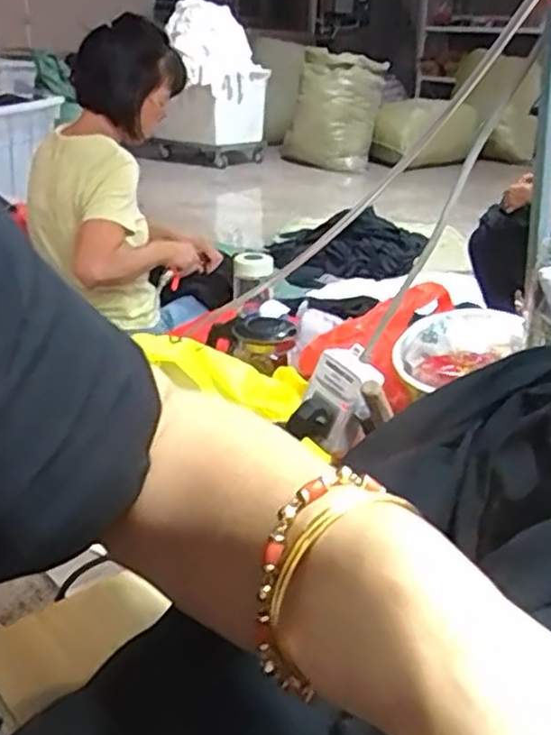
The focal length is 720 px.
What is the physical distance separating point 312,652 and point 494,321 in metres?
0.601

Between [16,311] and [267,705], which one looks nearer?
[16,311]

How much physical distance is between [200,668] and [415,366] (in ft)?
1.580

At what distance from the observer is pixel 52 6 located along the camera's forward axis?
5.084 ft

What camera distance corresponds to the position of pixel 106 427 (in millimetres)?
289

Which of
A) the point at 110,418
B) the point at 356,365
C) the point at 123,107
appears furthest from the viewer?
the point at 123,107

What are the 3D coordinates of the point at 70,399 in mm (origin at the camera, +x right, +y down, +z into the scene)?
(-76, 11, 276)

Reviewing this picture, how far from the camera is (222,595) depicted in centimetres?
28.1

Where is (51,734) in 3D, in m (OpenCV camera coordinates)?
(-0.088, 0.144, 0.303)

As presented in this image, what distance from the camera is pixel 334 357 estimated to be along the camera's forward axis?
68.8 cm

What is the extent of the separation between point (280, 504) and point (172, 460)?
0.225ft

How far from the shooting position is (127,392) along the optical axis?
0.300m

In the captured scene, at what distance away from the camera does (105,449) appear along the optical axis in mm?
286

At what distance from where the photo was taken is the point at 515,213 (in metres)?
2.243

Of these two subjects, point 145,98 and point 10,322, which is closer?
point 10,322

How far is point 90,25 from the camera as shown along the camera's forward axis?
1526 mm

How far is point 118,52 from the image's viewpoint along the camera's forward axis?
4.929 feet

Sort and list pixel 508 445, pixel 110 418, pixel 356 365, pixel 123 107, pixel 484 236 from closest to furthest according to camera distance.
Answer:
pixel 110 418
pixel 508 445
pixel 356 365
pixel 123 107
pixel 484 236

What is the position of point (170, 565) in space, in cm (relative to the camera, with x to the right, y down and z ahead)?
(-4.2, 7.9, 30.0)

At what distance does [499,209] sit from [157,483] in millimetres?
2180

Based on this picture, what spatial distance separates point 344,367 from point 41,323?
0.441 metres

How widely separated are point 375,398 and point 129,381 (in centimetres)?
35.3
